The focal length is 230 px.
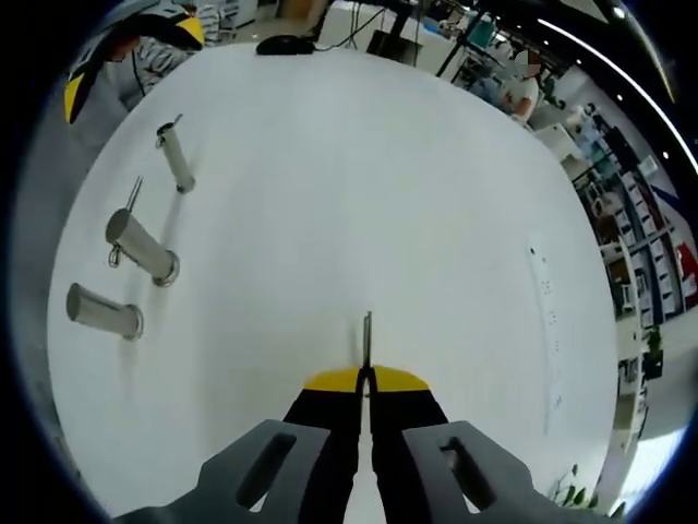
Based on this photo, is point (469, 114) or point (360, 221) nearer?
point (360, 221)

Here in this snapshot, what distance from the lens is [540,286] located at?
236 mm

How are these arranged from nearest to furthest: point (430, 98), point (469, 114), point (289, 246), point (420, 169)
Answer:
1. point (289, 246)
2. point (420, 169)
3. point (430, 98)
4. point (469, 114)

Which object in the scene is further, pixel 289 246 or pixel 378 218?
pixel 378 218

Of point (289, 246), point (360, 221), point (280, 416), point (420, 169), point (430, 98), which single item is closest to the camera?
point (280, 416)

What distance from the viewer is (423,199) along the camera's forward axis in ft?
0.699

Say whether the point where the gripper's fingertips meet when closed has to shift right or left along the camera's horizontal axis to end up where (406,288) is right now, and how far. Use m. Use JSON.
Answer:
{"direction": "right", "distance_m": 0.030}

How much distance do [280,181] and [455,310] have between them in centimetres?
17.9

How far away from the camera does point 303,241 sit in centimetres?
16.0

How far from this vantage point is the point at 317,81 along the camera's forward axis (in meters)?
0.249

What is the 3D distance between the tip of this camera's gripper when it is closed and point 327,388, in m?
0.048

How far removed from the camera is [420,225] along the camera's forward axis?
0.199 metres

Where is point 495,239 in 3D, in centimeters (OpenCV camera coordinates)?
(15.3, -2.9, 23.1)

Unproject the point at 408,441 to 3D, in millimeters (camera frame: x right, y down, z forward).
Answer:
(13, 48, 49)

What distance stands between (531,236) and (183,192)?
413 millimetres

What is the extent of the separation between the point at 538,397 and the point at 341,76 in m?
0.519

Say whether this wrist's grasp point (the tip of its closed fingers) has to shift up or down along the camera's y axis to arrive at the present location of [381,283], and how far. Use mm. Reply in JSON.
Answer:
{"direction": "up", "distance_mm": 49}

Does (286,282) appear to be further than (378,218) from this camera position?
No

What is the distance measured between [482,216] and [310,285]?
205 mm

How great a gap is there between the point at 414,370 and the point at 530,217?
304 mm

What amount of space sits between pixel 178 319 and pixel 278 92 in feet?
0.904

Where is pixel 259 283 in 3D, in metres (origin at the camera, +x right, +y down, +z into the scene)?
(-0.067, 0.012, 0.140)

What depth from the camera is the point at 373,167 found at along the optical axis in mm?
208

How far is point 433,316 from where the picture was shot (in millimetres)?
171

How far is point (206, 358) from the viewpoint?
0.112 m

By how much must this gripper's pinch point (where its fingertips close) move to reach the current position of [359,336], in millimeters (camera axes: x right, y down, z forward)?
(-5, -14, 23)

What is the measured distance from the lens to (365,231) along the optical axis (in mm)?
179
